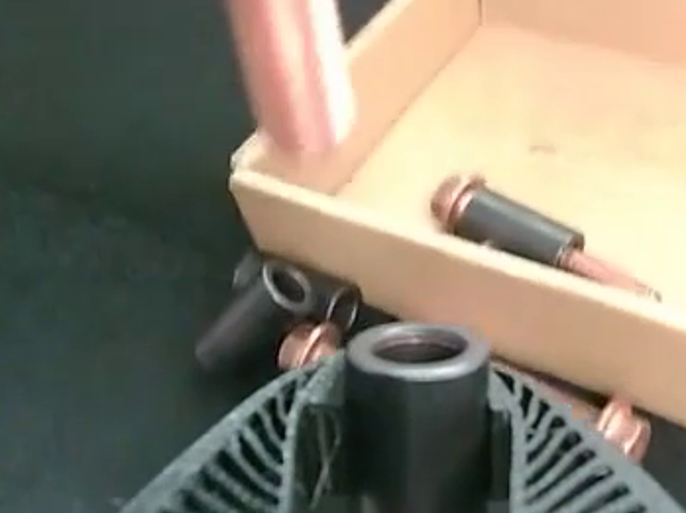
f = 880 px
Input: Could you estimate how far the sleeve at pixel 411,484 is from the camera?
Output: 4.6 inches
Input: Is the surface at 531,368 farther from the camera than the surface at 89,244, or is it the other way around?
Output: the surface at 89,244
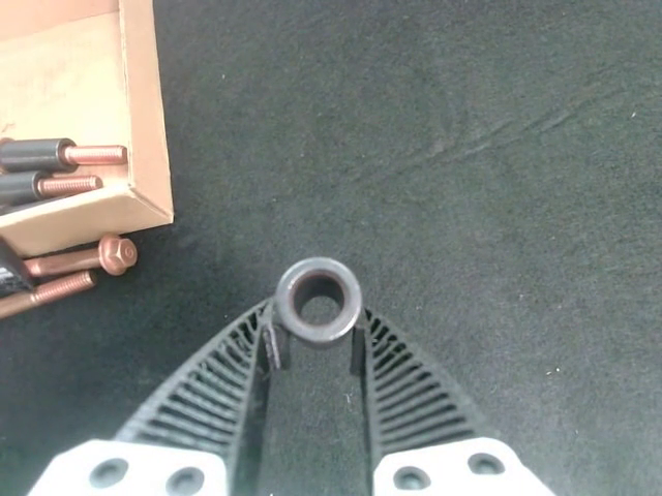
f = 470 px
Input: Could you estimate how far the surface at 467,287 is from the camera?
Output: 8.4 inches
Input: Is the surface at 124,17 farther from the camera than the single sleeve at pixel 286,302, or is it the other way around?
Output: the surface at 124,17
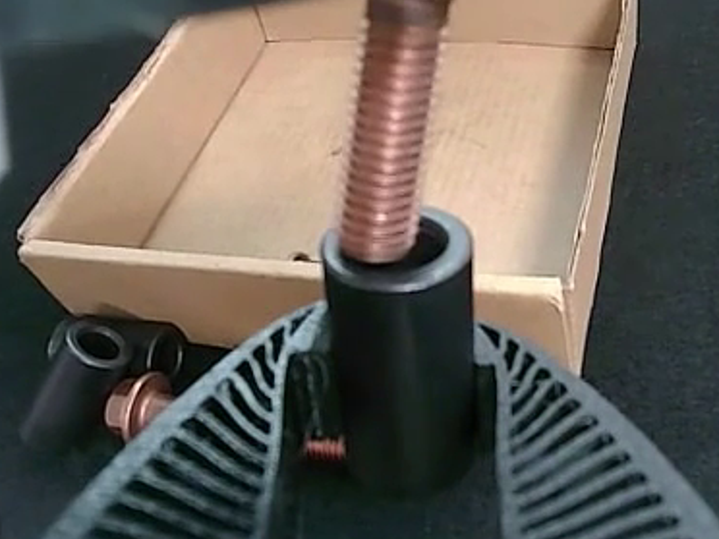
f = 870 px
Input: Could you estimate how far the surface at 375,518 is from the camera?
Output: 8.6 inches
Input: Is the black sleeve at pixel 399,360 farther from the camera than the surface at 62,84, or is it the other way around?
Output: the surface at 62,84
